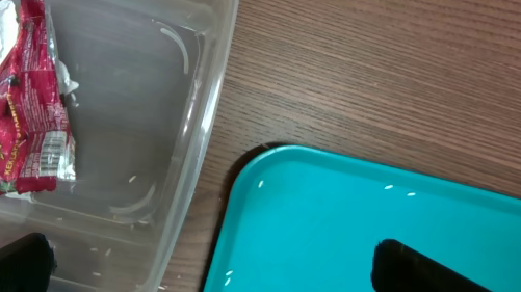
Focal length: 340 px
The along-axis distance from the fingertips to the red wrapper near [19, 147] works out to 126 mm.
The lateral offset of the red wrapper from the gripper fingertips is 129 mm to the left.
